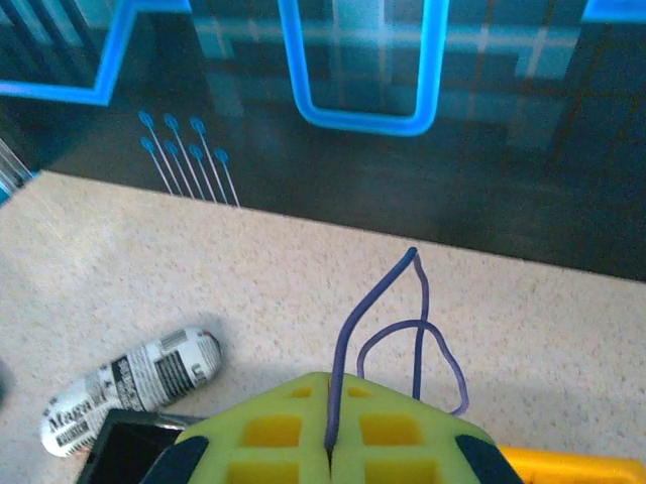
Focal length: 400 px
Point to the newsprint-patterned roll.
(131, 389)

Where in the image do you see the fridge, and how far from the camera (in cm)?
I can't answer that: there isn't a fridge in the photo.

